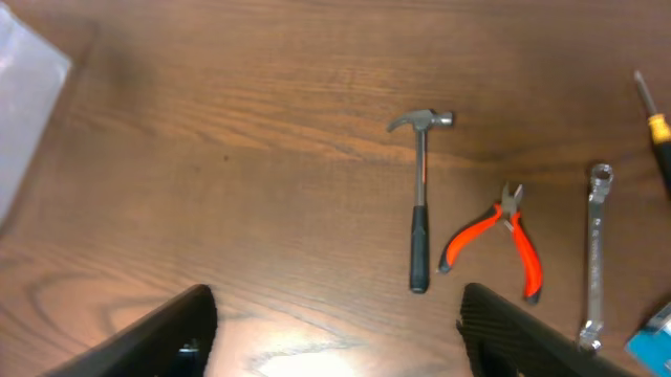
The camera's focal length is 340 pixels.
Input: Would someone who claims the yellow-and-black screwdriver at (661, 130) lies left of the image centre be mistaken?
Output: Yes
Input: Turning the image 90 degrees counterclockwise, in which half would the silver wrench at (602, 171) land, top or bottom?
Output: Top
